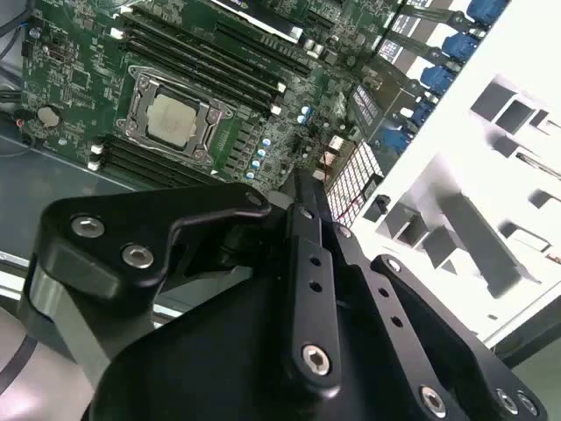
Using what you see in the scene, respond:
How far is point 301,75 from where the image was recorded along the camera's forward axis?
0.310 meters

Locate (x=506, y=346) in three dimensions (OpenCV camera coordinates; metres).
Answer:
(1.178, 0.717, 1.782)

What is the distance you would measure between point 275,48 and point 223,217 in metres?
0.248

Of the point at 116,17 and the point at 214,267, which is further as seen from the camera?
the point at 116,17

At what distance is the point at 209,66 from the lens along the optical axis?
31.3cm

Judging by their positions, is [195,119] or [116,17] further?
[195,119]

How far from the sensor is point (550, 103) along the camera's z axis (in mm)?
338

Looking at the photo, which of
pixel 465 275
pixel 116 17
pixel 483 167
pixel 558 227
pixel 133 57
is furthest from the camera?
pixel 465 275

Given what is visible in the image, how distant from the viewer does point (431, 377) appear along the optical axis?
71 mm

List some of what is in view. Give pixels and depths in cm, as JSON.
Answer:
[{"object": "pale grey holder tray", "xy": [491, 228], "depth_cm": 33.5}, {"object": "silver-capped CPU socket", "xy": [171, 118], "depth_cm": 33.4}, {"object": "green motherboard", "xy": [80, 79], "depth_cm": 32.4}]

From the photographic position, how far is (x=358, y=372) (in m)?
0.074

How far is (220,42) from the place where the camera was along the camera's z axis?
0.302 meters

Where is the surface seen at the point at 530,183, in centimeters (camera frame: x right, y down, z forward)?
(27.6, -2.6, 37.7)

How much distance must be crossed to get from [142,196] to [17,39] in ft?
1.089

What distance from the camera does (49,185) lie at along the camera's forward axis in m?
0.332

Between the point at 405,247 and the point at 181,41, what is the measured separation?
1.126 ft

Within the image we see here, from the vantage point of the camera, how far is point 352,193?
275 millimetres

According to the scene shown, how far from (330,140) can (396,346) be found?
284 mm
